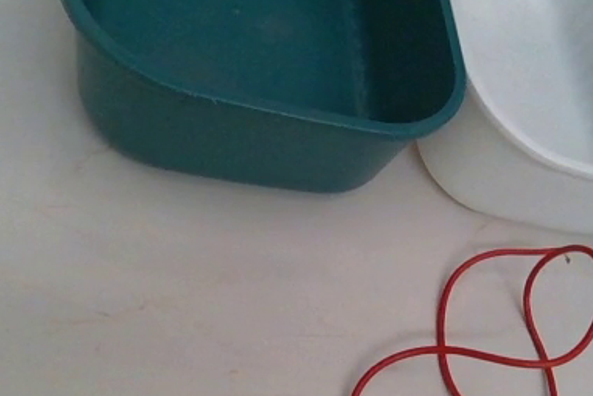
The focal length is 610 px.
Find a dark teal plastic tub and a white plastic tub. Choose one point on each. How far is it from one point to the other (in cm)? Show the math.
Dark teal plastic tub: at (266, 50), depth: about 31.4 cm
White plastic tub: at (581, 128), depth: about 39.1 cm
Offset across the image: about 19.6 cm
Depth offset = 39.1 - 31.4 = 7.7 cm
Straight-line distance = sqrt(offset across the image^2 + depth offset^2) = sqrt(19.6^2 + 7.7^2) = 21.1 cm
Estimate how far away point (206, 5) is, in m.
0.312
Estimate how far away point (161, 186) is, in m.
0.258
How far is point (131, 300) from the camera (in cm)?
23.2
